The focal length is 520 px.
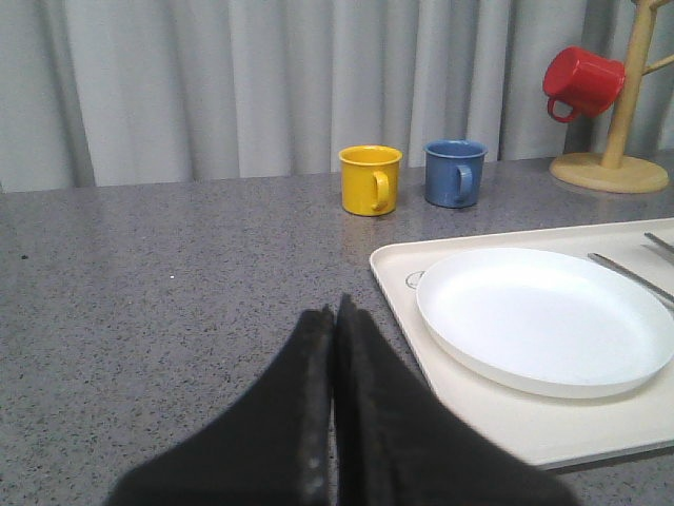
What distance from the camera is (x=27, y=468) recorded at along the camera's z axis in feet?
0.97

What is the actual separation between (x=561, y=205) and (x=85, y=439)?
0.57 meters

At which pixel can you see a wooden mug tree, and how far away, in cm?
[616, 116], 71.3 cm

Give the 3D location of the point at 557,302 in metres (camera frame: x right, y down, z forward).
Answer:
(0.188, 0.062, 0.444)

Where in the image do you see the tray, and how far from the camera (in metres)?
(405, 285), 0.476 metres

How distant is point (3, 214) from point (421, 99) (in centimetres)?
58.1

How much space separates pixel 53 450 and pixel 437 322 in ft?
0.91

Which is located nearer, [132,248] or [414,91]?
[132,248]

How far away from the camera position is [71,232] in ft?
1.96

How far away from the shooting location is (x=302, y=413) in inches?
2.93

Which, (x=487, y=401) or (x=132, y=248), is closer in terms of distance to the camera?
(x=487, y=401)

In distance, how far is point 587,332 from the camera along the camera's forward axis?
403 mm

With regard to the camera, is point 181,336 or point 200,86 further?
point 200,86

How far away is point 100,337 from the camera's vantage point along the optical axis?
1.347ft

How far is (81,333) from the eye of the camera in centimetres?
41.6

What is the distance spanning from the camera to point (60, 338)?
16.15 inches

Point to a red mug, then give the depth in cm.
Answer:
[582,80], 65.6 cm

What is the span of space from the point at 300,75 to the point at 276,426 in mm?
719

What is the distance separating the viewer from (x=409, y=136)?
807 mm

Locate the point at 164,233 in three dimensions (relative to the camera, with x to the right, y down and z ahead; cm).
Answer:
(-19.7, 0.4, 59.1)
